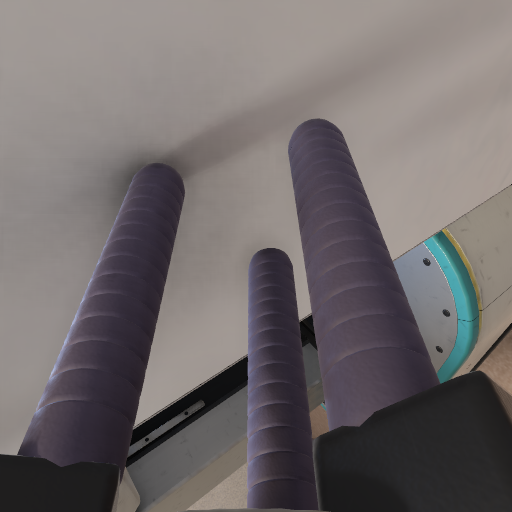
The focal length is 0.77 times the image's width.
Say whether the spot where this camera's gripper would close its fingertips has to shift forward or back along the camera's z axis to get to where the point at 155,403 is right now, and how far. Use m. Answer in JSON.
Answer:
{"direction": "forward", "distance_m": 0.054}

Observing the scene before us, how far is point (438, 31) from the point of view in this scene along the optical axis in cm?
18.6

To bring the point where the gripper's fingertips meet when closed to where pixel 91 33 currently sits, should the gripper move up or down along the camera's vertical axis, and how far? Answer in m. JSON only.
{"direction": "up", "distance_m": 0.036}

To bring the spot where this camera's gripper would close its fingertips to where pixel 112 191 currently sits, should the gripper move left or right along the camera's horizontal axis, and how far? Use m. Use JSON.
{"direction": "left", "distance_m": 0.043}

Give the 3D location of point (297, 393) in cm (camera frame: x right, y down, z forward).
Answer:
(1.1, 3.7, 10.6)

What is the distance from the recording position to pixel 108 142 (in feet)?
0.393

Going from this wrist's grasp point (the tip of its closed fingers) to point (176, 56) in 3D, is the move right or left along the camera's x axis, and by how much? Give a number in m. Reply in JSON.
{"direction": "left", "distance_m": 0.021}

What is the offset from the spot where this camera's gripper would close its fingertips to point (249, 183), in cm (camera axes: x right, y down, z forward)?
(0.0, -0.8, 2.2)

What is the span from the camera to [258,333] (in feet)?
0.398

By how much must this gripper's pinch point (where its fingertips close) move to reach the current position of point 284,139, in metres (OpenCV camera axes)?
(0.014, -0.025, 0.022)

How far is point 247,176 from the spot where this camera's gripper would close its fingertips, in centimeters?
2.2

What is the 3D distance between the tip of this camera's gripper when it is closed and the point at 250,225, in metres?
0.035

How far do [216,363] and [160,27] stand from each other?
0.154m

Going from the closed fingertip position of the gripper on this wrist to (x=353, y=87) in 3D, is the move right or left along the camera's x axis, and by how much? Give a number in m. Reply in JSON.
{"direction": "right", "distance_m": 0.044}

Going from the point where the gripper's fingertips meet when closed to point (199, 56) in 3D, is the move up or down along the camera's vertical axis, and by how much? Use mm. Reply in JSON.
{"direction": "up", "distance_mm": 40}

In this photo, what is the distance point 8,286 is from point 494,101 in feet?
0.921

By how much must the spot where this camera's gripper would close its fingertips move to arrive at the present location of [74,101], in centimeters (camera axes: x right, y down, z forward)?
(-4.7, -2.0, -3.0)

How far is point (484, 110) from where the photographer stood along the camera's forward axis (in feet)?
0.819

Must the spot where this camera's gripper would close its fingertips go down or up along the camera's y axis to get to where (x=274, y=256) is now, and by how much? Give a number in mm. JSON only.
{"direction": "down", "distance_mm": 22}

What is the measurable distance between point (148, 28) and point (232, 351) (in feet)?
0.501
